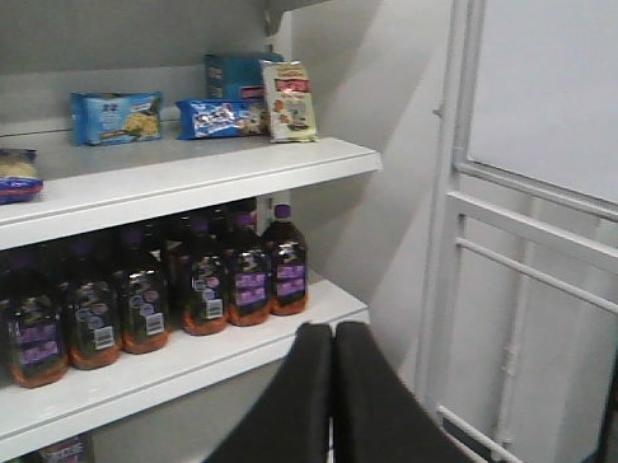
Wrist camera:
Point (228,111) and point (544,355): distance? (in cm) No need to be exact. 73 cm.
Please compute the straight-line distance between point (125,439) and point (608,132). (in cm) No need to be exact. 102 cm.
Depth reading at point (513,15)? (in cm) No need to be exact. 67 cm.
